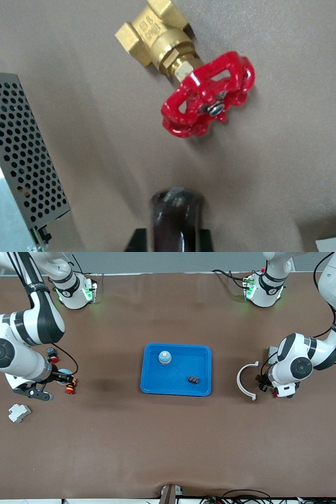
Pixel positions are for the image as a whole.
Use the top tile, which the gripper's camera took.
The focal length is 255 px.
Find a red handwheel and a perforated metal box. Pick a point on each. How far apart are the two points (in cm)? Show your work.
Red handwheel: at (208, 94), depth ~ 10.8 cm
Perforated metal box: at (15, 167), depth ~ 16.4 cm
Gap in the image plane ~ 12.5 cm
Depth gap = 16.4 - 10.8 = 5.6 cm
Total distance = sqrt(gap in the image plane**2 + depth gap**2) = sqrt(12.5**2 + 5.6**2) = 13.7 cm
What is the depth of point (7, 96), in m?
0.172
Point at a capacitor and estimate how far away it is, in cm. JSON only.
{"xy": [175, 245], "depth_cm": 14.7}
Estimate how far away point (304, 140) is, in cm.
14.5
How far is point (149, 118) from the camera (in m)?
0.164
